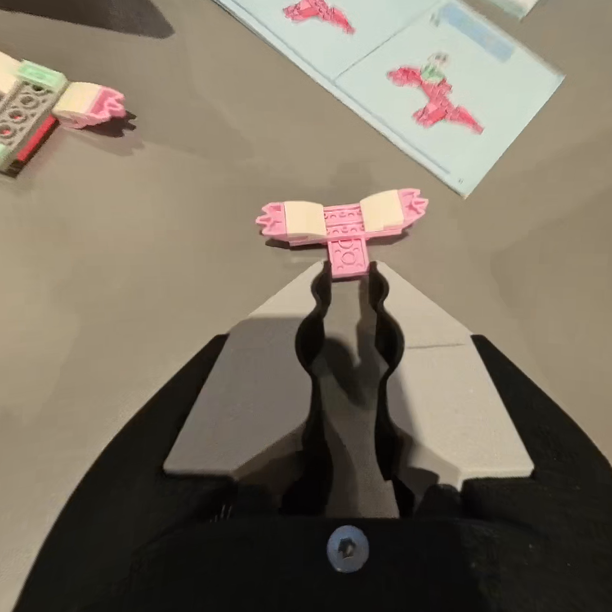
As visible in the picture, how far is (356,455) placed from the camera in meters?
0.139

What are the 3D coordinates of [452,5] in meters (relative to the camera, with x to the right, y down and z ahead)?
(0.097, -0.196, 0.219)

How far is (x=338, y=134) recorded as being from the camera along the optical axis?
0.601 ft

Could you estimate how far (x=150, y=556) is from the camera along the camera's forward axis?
0.054 metres

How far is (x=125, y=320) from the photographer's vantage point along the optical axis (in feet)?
0.490

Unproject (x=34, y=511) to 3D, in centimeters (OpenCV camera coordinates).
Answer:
(-8.4, 6.5, 12.9)

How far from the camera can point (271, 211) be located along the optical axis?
0.497ft

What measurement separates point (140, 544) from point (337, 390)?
0.095 metres

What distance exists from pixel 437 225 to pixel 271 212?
8.2 centimetres

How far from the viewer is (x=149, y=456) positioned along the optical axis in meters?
0.072

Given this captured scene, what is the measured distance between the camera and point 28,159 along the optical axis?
6.58 inches

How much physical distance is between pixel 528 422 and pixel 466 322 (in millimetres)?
97

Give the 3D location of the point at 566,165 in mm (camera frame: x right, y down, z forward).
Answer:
(152, -82, 189)

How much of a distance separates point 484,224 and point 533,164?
5.5 cm

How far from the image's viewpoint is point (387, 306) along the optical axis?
10.4cm

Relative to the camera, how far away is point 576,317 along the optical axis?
16.2 centimetres

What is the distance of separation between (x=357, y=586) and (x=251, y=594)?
1.3cm
